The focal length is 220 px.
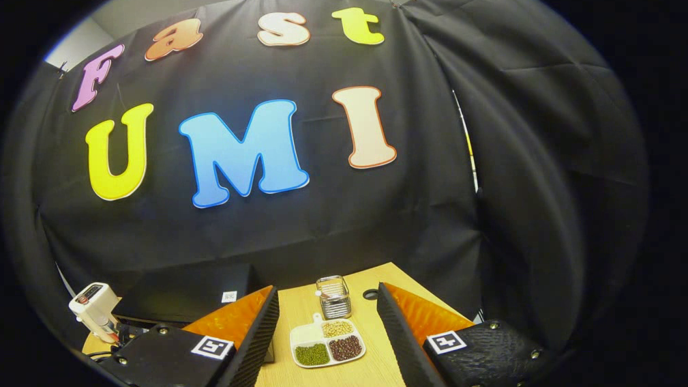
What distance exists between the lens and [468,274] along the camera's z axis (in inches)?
30.87

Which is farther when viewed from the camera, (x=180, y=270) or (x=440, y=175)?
(x=440, y=175)

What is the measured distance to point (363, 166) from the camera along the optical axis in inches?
25.93

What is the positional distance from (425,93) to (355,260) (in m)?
0.717

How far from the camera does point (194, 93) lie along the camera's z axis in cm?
46.6

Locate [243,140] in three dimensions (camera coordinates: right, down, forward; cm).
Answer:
(-27.3, -16.6, 53.7)

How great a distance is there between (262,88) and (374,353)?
815mm

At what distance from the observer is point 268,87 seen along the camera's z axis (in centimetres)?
54.2

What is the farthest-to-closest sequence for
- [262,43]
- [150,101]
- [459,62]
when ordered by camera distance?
[459,62], [262,43], [150,101]

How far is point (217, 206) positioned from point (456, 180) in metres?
0.821

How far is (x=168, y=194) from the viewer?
481mm

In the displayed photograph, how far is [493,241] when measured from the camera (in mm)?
732

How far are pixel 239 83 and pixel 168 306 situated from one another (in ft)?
2.214

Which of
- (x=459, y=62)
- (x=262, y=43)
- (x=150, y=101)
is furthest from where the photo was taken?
(x=459, y=62)

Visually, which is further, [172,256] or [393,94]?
[393,94]

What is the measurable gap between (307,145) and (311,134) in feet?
0.122

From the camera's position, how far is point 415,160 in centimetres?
70.9

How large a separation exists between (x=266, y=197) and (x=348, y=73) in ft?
1.700

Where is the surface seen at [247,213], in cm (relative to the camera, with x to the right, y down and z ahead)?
(-27.1, 6.5, 56.8)

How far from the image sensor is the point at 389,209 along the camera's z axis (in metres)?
0.706

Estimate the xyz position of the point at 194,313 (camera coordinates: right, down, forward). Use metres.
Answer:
(-0.261, 0.246, 0.265)

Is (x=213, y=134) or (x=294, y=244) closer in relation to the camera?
(x=213, y=134)

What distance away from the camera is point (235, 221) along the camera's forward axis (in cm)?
55.9
